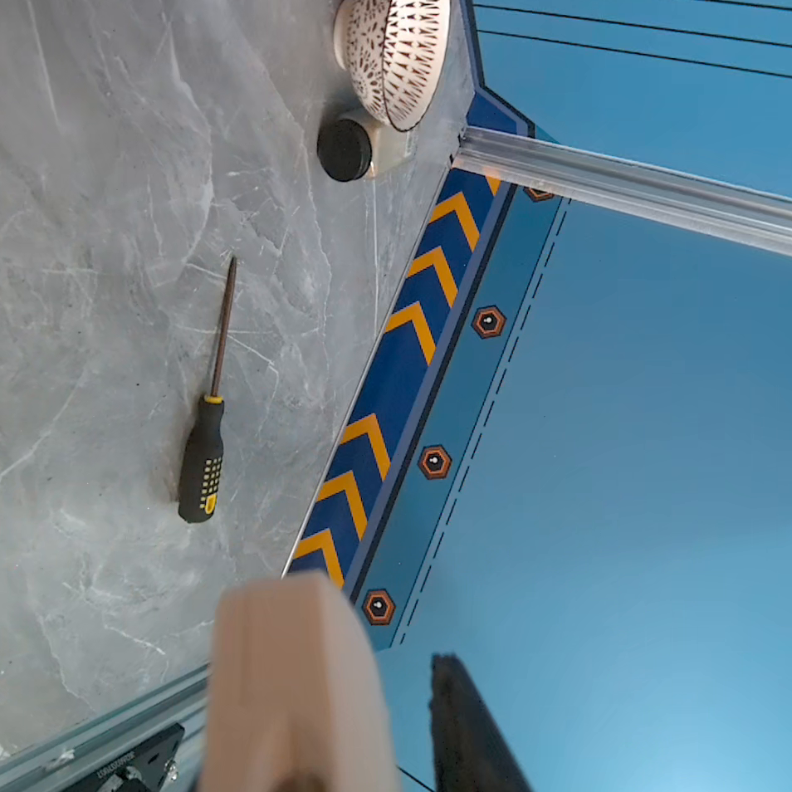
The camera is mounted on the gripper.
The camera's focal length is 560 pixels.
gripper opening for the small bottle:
2.5 inches.
